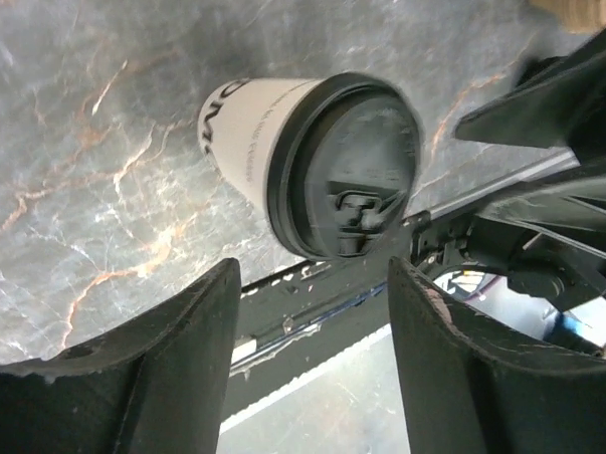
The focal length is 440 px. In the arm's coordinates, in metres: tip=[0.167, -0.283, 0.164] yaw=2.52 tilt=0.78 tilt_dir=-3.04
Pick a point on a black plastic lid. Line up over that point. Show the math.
Black plastic lid: pixel (344, 163)
Going straight down, the gripper lands at: (160, 166)
Gap right in the image ≈ 0.038 m
Gap up in the image ≈ 0.024 m
Image right, in the arm's axes = (cos(yaw), sin(yaw)) = (cos(2.52), sin(2.52)) = (-0.813, 0.582)
Image up, in the arm's axes = (-sin(yaw), cos(yaw)) = (-0.582, -0.813)
Move = gap right · image right + gap up · image up = 0.038 · (-0.813, 0.582) + 0.024 · (-0.582, -0.813) = (-0.045, 0.003) m
Target = tip + move = (0.167, -0.283) + (-0.045, 0.003) = (0.122, -0.280) m
Distance to move = √((-0.045)² + 0.003²) = 0.045 m
Lined up before the move (within 0.02 m)? 0.045 ≥ 0.02, so no
